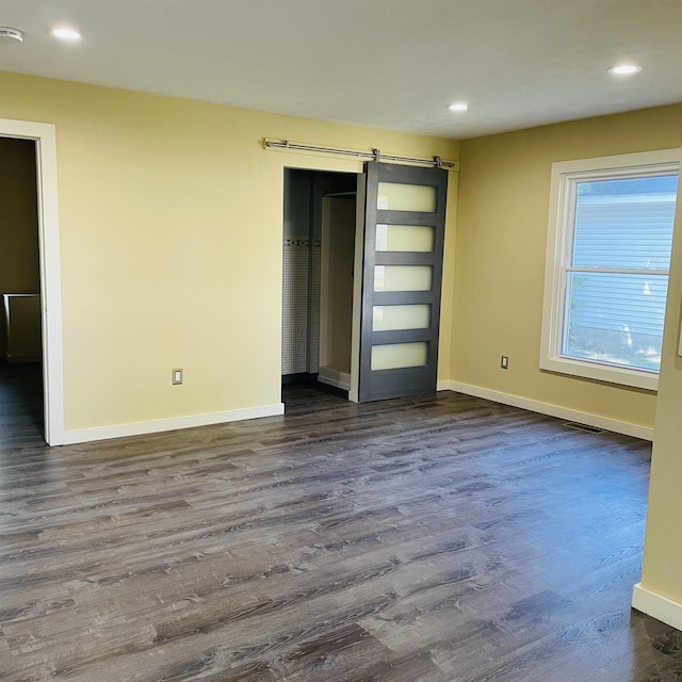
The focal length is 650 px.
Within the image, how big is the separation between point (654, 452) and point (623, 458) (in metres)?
2.11

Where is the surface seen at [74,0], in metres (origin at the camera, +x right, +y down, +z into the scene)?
(-1.13, -1.44, 2.73)

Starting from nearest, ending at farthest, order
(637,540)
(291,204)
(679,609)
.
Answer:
(679,609) → (637,540) → (291,204)

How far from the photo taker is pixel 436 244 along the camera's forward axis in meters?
6.04

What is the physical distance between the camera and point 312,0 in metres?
2.65

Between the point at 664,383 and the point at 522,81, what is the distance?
7.47 ft

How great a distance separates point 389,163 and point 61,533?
3937 millimetres

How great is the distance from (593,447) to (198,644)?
3311 mm

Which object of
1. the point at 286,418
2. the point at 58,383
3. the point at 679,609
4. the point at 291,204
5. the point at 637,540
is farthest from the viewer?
the point at 291,204

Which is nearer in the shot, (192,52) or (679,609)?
(679,609)

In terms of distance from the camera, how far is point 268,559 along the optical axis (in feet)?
9.32

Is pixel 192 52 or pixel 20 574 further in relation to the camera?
pixel 192 52

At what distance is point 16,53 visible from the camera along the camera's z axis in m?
3.52

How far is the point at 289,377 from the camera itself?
6543 millimetres

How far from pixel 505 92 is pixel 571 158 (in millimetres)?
1269

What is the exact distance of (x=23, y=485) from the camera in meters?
3.63

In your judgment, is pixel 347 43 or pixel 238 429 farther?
pixel 238 429

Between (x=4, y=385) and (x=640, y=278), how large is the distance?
568cm

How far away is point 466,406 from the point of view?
575 centimetres

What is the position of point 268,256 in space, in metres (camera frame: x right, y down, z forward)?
(-0.58, -0.67, 5.09)

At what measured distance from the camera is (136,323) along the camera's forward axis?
15.0ft

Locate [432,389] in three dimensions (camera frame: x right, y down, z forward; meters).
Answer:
(0.88, 0.47, 6.25)

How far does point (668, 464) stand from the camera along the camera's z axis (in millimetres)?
2381
